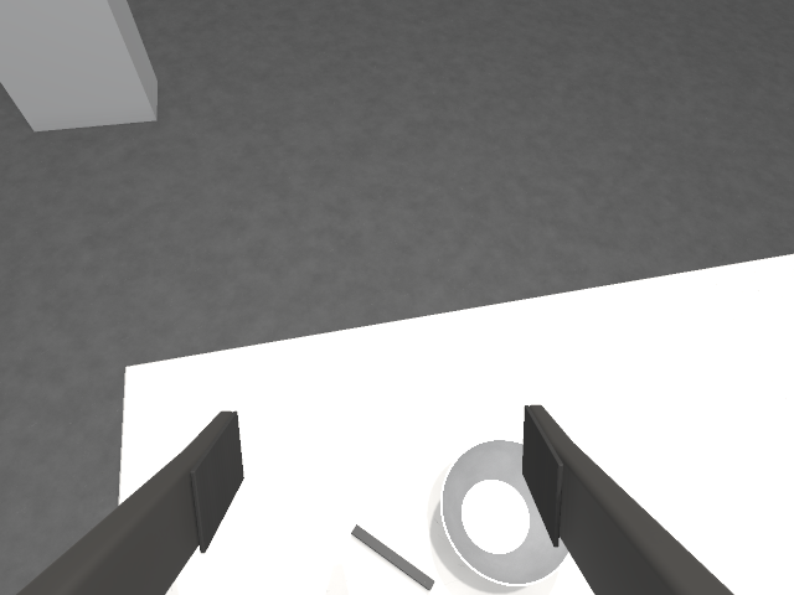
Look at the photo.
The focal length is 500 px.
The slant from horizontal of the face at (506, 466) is 57°.
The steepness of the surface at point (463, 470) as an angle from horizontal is 62°.
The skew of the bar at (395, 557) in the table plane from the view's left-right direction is 33°.
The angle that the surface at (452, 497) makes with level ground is 60°.
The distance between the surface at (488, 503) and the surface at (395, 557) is 100 millimeters.
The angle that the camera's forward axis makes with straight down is 32°.
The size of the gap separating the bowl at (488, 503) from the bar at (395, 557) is 38 millimeters.
